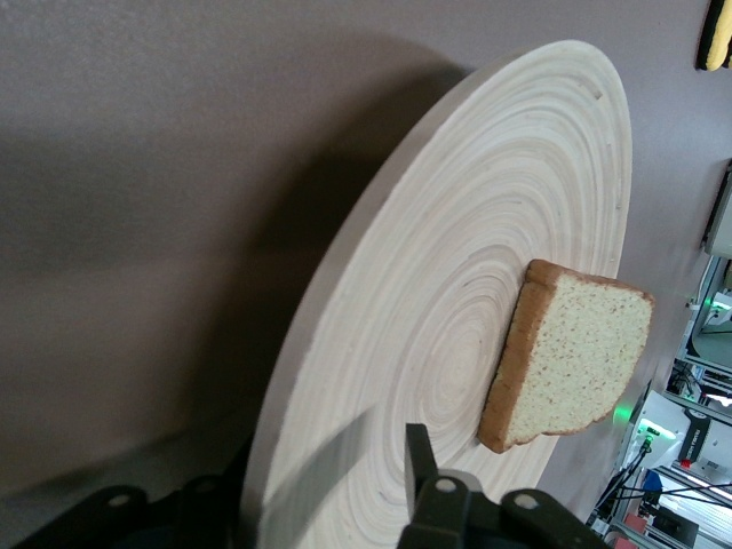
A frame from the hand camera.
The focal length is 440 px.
[INFO] range to the spot at x=556, y=431 (centimeters): 29
[INFO] range to the spot at x=353, y=273 (centimeters): 10
[INFO] range to the spot at x=467, y=532 (centimeters): 10
[INFO] range to the spot at x=420, y=528 (centimeters): 9
